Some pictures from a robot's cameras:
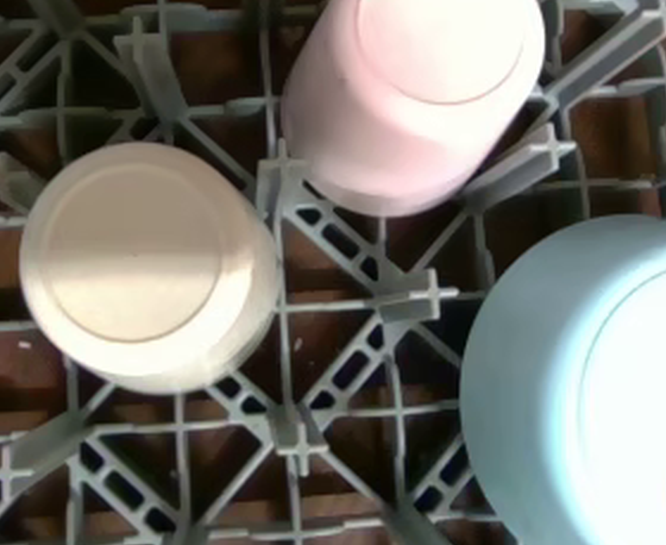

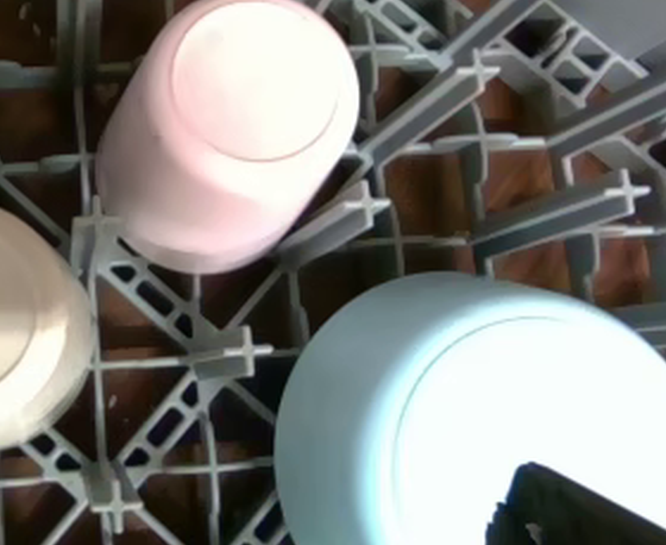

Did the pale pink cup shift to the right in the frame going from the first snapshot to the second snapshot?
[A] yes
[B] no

[B] no

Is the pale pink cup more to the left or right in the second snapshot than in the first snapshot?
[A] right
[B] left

[B] left

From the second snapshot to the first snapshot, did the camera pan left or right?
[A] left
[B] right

[A] left

